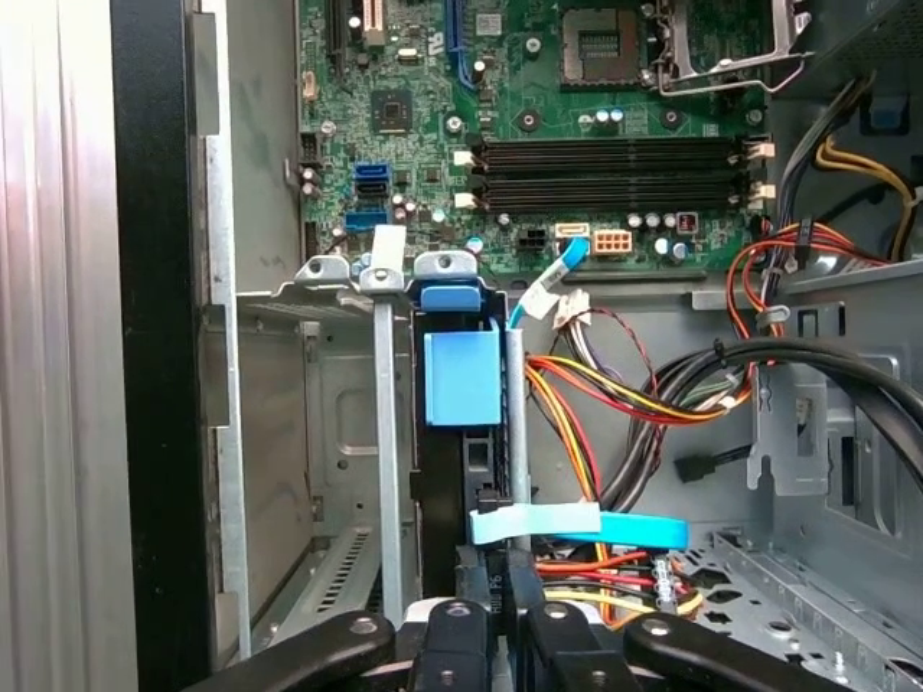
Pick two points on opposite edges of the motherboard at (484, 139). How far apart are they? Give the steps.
Actual size: about 23.3 cm
Edge pixels: (302, 139), (760, 139)
Apparent size = 760 - 302 = 458 px
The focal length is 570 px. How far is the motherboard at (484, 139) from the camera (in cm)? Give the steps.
Distance from the camera = focal length * actual size / apparent size = 570 * 23.3 / 458 = 29.0 cm
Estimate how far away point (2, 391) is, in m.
0.319
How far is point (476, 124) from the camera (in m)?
0.298
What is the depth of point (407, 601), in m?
0.168
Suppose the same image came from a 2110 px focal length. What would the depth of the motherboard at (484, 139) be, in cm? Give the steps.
Distance from the camera = focal length * actual size / apparent size = 2110 * 23.3 / 458 = 107.3 cm
